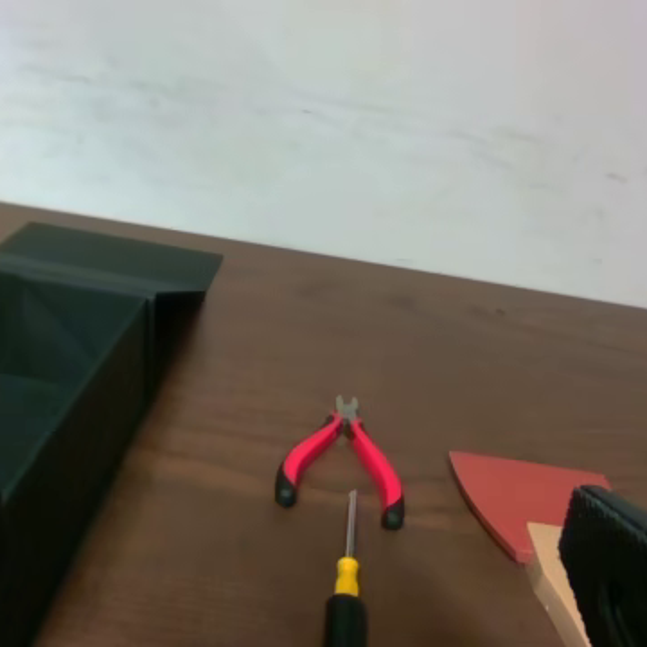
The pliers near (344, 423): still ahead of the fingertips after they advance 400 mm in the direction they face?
no

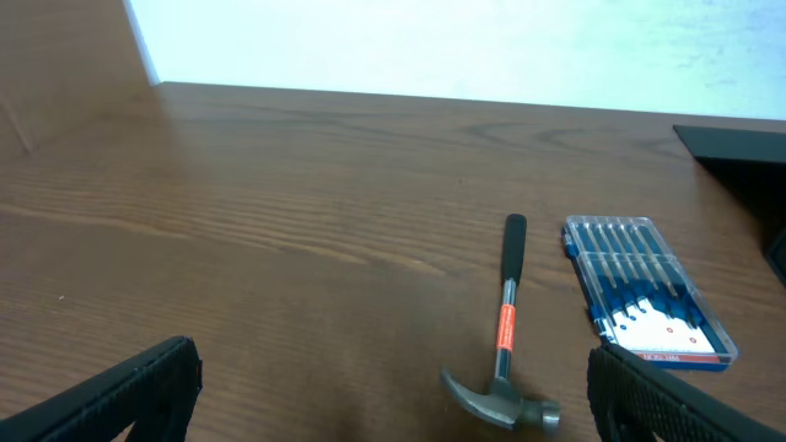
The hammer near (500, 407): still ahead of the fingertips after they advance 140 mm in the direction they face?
no

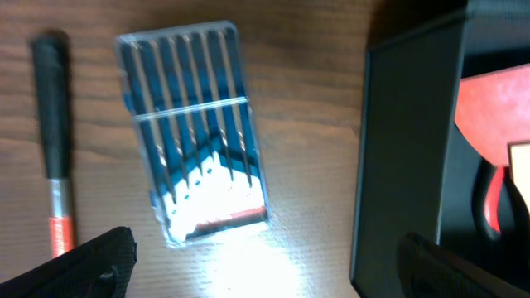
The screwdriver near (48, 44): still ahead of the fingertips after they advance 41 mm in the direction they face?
yes

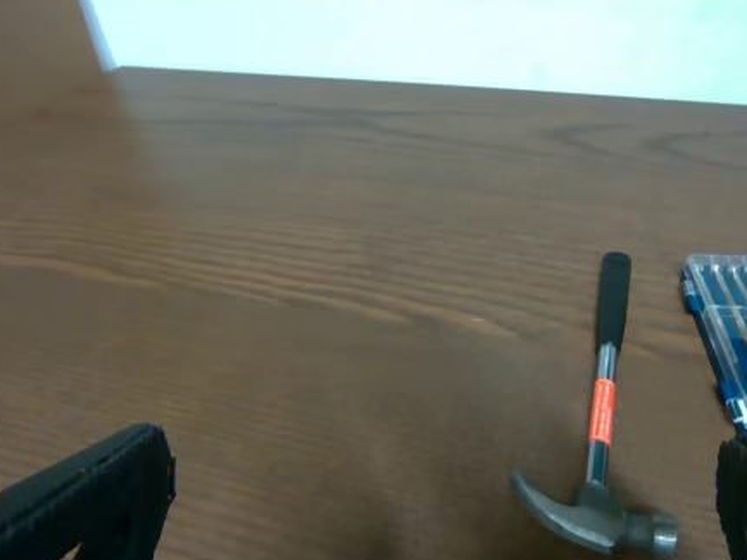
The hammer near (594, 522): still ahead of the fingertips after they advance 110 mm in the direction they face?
no

